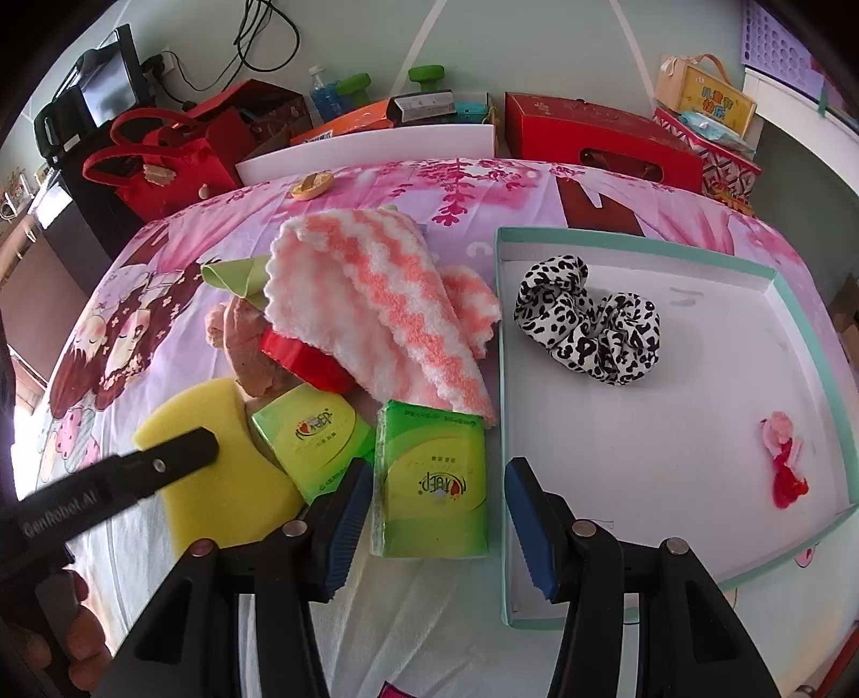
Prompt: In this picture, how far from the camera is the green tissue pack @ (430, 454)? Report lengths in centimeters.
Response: Looks like 12.0 centimeters.

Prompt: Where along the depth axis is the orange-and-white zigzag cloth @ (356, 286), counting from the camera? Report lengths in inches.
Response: Approximately 5.9 inches.

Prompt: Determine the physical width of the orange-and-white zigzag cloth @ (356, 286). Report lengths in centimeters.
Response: Something like 6.8 centimeters.

